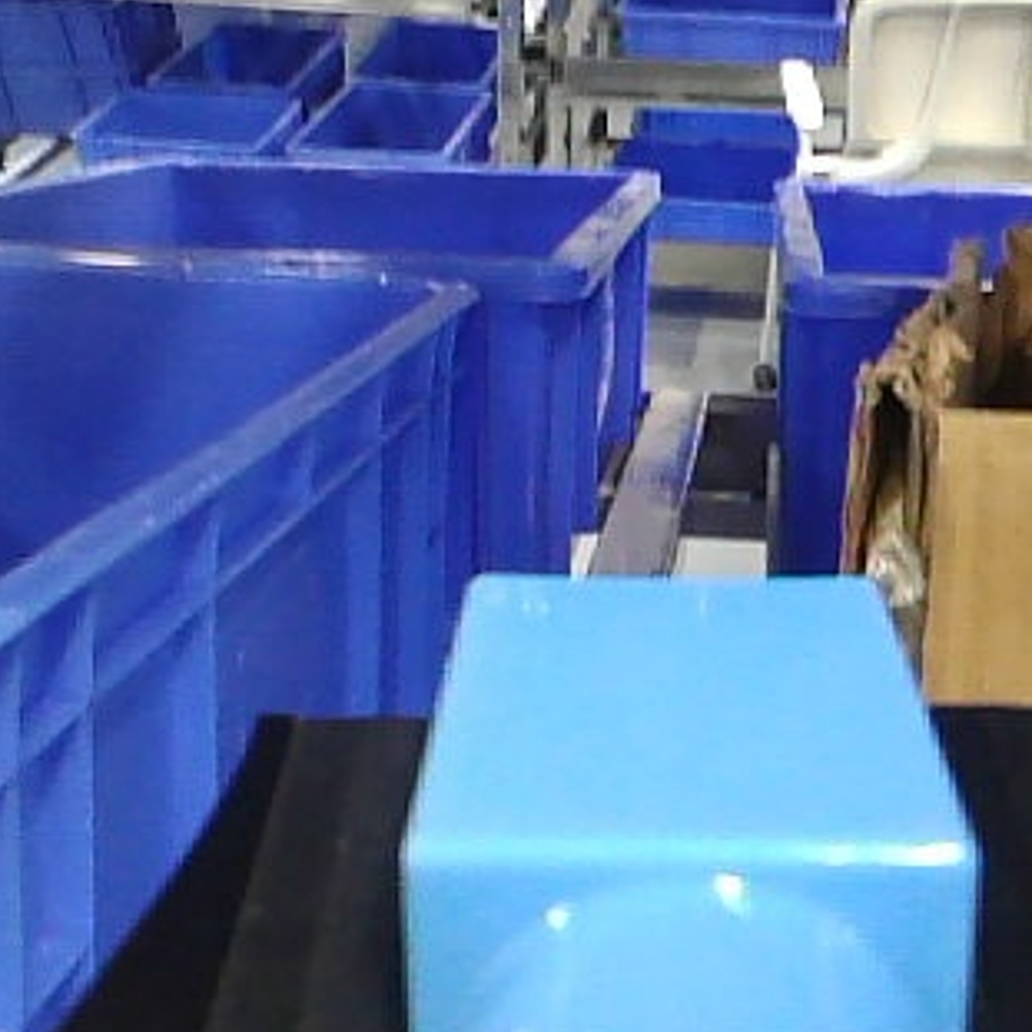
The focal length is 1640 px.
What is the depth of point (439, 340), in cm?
56.2
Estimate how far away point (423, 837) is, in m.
0.087
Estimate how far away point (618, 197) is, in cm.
89.8
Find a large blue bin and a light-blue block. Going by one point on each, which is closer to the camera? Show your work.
Large blue bin: at (585, 316), depth ≈ 67.9 cm
Light-blue block: at (695, 864), depth ≈ 8.5 cm
Comparison: 8.5 < 67.9
Closer: light-blue block
